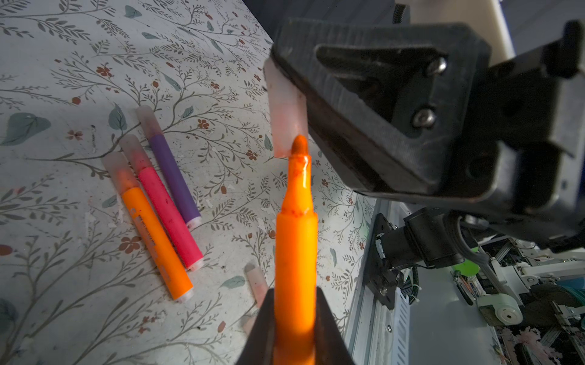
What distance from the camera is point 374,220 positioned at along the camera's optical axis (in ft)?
1.53

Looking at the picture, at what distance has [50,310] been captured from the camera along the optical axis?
12.5cm

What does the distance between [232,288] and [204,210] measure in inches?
3.10

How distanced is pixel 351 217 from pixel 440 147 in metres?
0.34

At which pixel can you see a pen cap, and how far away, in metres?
(286, 116), 0.081 metres

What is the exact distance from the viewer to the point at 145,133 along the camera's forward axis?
0.21m

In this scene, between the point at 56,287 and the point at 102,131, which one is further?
the point at 102,131

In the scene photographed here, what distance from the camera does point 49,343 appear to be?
120mm

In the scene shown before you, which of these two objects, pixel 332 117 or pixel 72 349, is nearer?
pixel 332 117

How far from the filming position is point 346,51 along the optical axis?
0.264ft

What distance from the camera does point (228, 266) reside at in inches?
8.13

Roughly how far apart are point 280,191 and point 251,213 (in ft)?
0.22

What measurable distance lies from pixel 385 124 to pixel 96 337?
0.20m

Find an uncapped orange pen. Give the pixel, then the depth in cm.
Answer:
(295, 240), 6.7 cm

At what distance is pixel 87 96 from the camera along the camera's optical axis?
19.6cm

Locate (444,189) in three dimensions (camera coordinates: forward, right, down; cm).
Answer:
(7.8, 5.8, 0.2)

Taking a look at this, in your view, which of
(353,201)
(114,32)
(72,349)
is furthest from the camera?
(353,201)

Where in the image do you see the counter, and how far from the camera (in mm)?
(63,79), 190 mm

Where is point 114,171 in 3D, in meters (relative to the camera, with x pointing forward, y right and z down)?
(0.174, -0.151, -0.009)

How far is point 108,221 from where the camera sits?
163 mm
